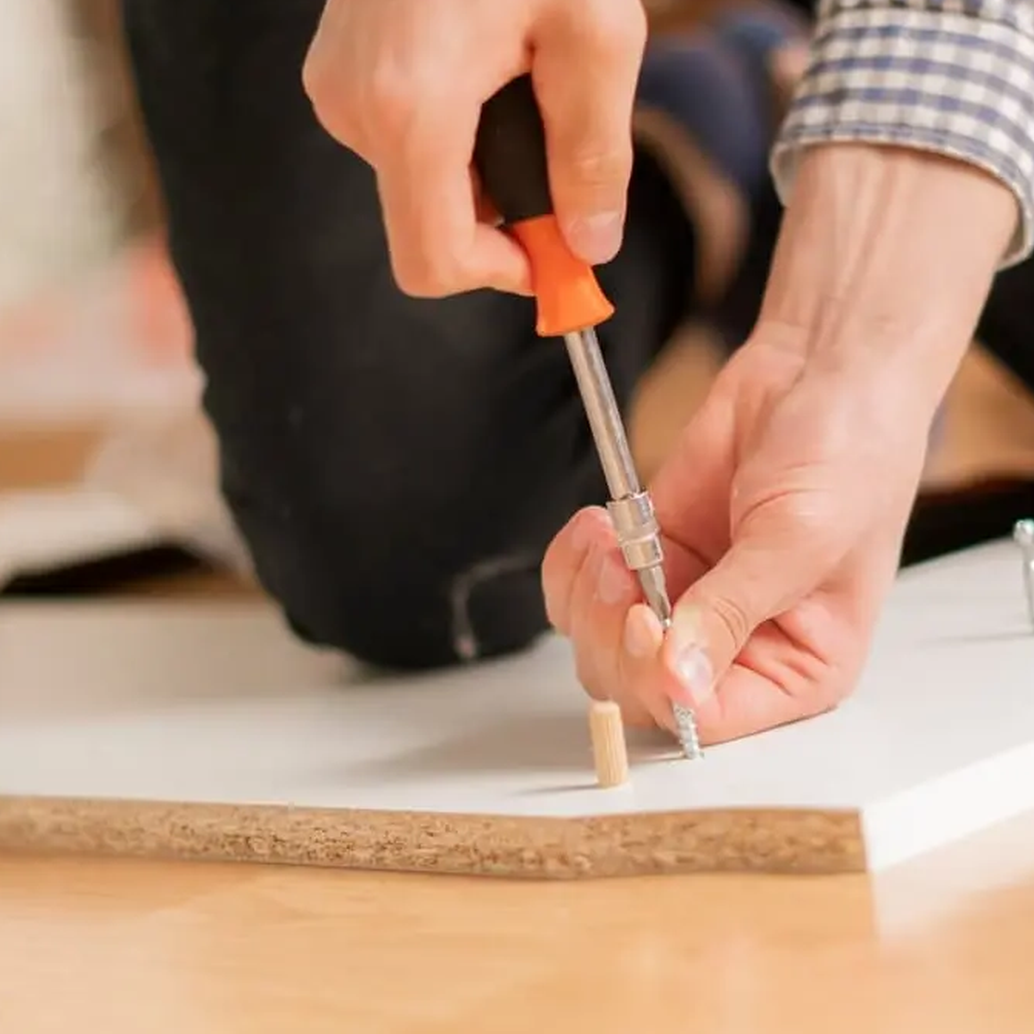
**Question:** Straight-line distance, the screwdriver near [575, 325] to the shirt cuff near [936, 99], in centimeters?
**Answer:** 17.8 centimetres

